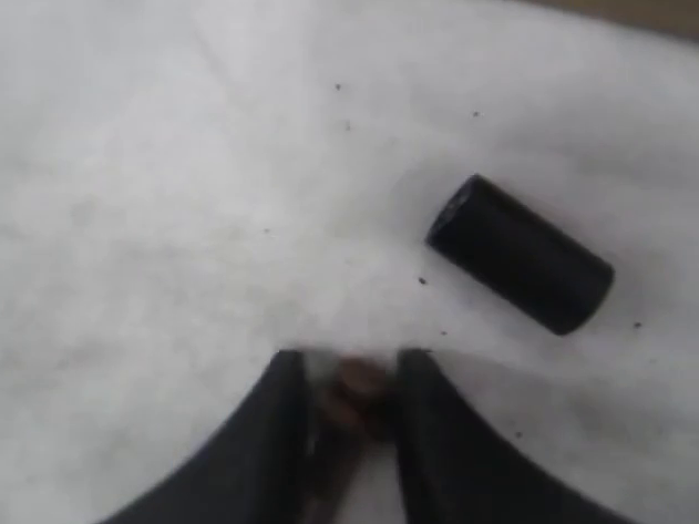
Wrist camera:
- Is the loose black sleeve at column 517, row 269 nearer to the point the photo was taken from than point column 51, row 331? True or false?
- True
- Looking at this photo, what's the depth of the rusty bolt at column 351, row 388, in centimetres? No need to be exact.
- 11cm
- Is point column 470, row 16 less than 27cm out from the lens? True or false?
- True
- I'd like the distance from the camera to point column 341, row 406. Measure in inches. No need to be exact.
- 5in
